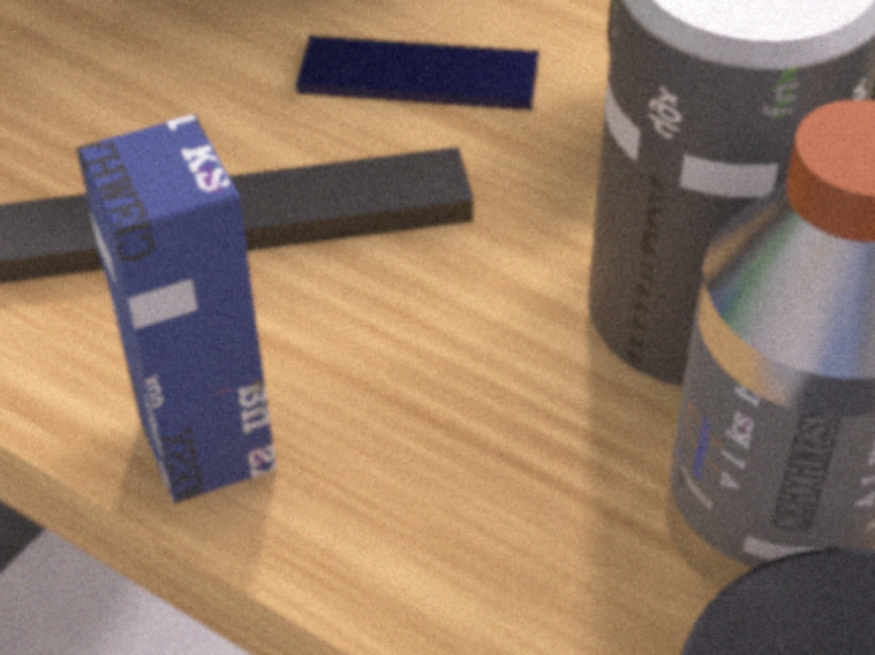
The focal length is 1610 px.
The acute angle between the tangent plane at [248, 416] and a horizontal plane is 90 degrees.
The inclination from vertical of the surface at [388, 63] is 90 degrees.
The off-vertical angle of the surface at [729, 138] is 0 degrees.
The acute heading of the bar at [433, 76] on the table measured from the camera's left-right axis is 7 degrees.
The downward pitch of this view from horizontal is 47 degrees.
